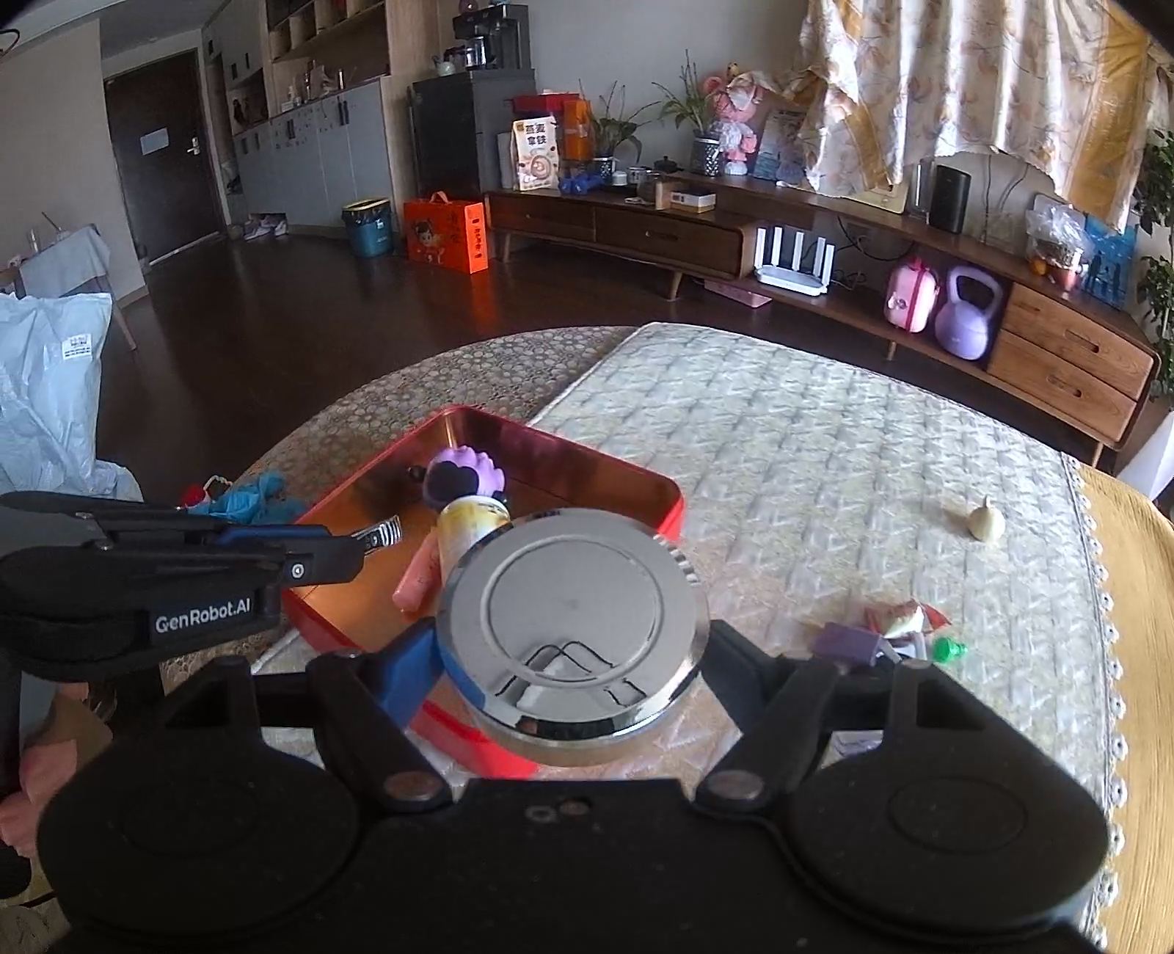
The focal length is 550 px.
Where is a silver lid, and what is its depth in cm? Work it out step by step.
Position in the image: (572, 624)
Edge pixels: (445, 656), (704, 595)
Size in the image = √((704 - 445)² + (656 - 595)²) = 266 px
Real size ≈ 5.7 cm
Depth = focal length × real size / size in the image = 550 × 5.7 / 266 = 11.8 cm
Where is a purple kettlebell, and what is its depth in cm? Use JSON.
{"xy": [960, 326], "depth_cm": 121.2}
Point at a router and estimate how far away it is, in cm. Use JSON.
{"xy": [776, 276], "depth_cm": 160.9}
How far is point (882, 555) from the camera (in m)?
0.34
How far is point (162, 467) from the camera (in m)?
1.33
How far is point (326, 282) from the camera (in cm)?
235.7
